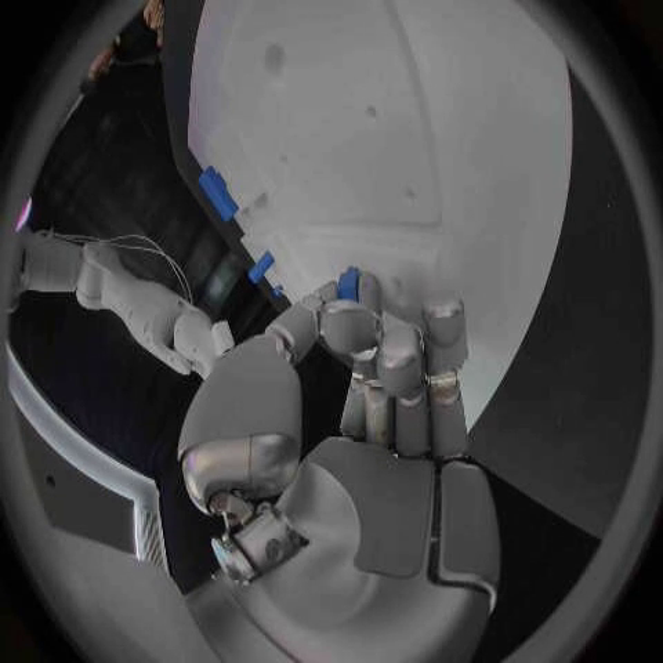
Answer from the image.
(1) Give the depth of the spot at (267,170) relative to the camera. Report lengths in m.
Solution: About 0.118 metres.
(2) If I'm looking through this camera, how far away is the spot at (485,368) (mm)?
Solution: About 101 millimetres.
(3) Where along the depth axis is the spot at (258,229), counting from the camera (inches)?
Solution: About 8.8 inches.
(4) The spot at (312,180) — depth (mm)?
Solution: About 95 millimetres.
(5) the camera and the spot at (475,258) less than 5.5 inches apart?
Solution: Yes.
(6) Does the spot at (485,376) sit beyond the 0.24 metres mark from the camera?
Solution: No.
